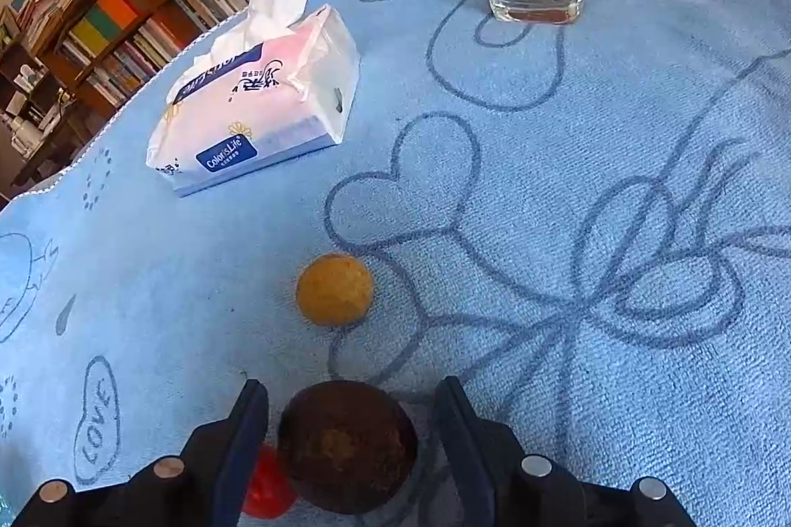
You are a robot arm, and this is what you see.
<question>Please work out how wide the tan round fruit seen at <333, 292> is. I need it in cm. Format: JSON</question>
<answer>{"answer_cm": 2.7}</answer>
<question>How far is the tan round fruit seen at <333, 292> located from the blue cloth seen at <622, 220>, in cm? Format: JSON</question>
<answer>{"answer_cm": 10.4}</answer>
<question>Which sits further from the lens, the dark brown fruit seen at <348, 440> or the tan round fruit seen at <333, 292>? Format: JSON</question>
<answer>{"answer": "tan round fruit"}</answer>
